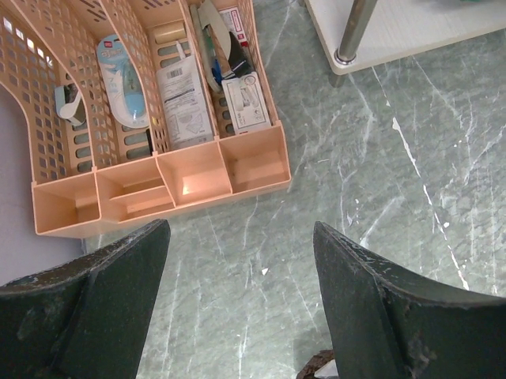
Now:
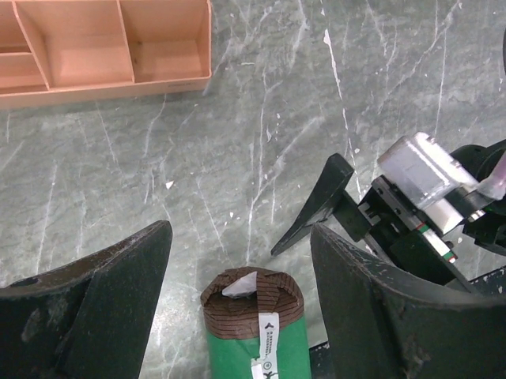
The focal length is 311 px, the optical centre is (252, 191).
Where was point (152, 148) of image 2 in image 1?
[249, 241]
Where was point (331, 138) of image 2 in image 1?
[415, 215]
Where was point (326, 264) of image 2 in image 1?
on the gripper
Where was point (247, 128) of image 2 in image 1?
[329, 215]
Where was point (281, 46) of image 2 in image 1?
[351, 140]
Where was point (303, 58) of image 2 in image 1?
[374, 147]
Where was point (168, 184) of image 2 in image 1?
[263, 270]
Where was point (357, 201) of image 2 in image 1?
[457, 278]
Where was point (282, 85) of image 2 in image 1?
[357, 173]
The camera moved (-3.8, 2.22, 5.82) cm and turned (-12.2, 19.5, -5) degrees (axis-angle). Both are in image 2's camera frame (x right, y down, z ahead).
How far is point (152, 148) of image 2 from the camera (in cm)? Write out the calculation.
Same point in image 1: (249, 241)
Lens distortion: small
With the camera's turn undone = (249, 241) rotated by (12.2, -19.5, 5) degrees = (137, 170)
Disparity in y = 170 − 148 = 22 px
Pixels from centre = 170 − 191 = -21 px
Depth = (focal length × move down − pixels from centre × move ahead) ÷ disparity = (311 × 2.22 − (-21) × 5.82) ÷ 22 = (690.42 − (-122.22)) ÷ 22 = 812.64 ÷ 22 = 36.9 cm
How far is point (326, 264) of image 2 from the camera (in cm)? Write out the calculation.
Same point in image 1: it moves with the camera, so can't triangulate
Depth by eye ≈ 11.8 cm
